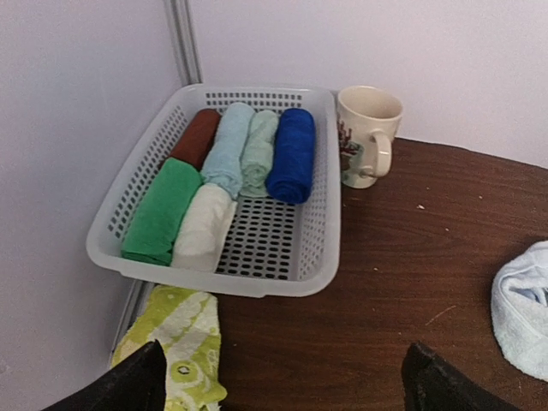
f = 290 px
Operator: Tell me: right or left, which way does the mug seen at (383, 110) have to move to be centred across the width of the photo? Format: JSON
Robot: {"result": "left"}
Operator: Is the gripper horizontally offset to the right of the pale blue towel seen at (221, 170)? Format: JSON
Robot: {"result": true}
Operator: If the mug seen at (383, 110) stays put, which way does the white basket seen at (280, 252) go to reach it, right or left? Format: JSON
Robot: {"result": "right"}
Operator: In the frame, which way do you look from the white basket seen at (280, 252) to find the mug seen at (383, 110): down or up? Format: JSON
Robot: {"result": "up"}
Operator: In the image, is the white basket seen at (280, 252) up or down from the pale blue towel seen at (221, 170)? Format: JSON
Robot: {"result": "down"}
